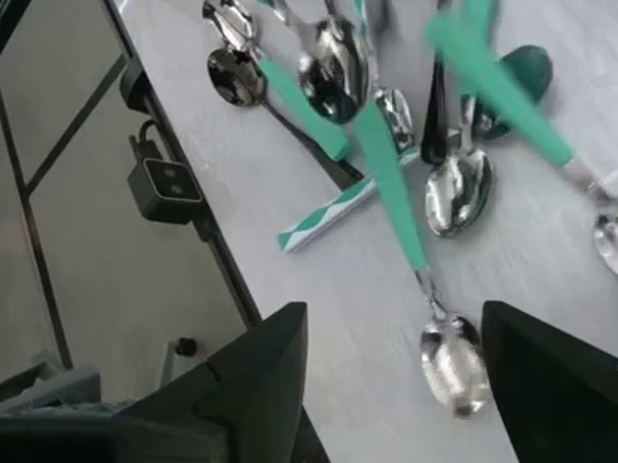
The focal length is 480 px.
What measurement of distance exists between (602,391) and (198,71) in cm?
42.5

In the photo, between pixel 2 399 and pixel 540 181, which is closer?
pixel 540 181

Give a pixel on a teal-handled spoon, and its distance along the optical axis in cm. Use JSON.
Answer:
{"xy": [456, 359], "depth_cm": 25.6}

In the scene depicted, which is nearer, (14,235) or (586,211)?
(586,211)

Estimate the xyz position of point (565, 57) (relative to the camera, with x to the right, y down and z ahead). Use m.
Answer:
(0.140, -0.095, 0.252)

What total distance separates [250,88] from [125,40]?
0.226 m

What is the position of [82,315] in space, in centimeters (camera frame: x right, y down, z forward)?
(-92.3, 34.5, 203.3)

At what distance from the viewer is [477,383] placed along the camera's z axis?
0.249 metres

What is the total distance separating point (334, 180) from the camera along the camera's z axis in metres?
0.327

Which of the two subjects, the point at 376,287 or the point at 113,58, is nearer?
the point at 376,287

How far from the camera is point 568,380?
0.069 m

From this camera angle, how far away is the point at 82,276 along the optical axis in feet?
6.753

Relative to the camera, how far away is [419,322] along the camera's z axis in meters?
0.286

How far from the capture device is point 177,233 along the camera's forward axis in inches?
67.46

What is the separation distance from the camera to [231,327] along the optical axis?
4.980 ft

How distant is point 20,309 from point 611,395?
2716 mm

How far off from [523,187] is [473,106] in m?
0.054

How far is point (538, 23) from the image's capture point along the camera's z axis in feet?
0.861
